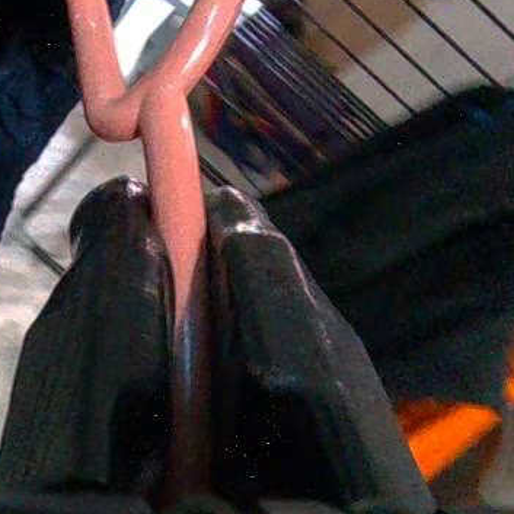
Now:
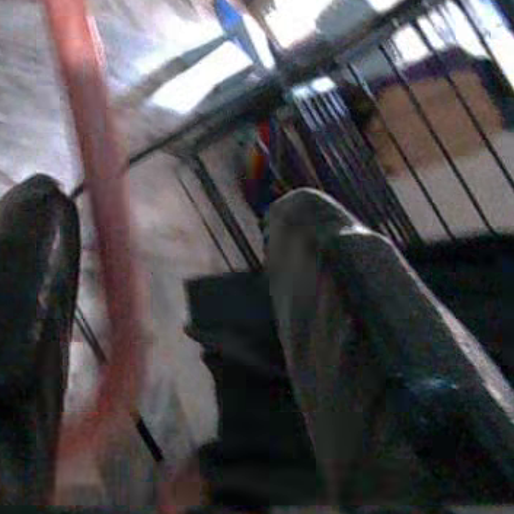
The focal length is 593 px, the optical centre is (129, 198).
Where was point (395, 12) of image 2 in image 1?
out of view
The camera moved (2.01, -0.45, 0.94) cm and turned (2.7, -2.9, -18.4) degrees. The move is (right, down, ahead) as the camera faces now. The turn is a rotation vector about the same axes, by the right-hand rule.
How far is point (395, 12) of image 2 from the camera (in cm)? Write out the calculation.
In image 1: out of view, so can't triangulate
Depth ≈ 109.8 cm
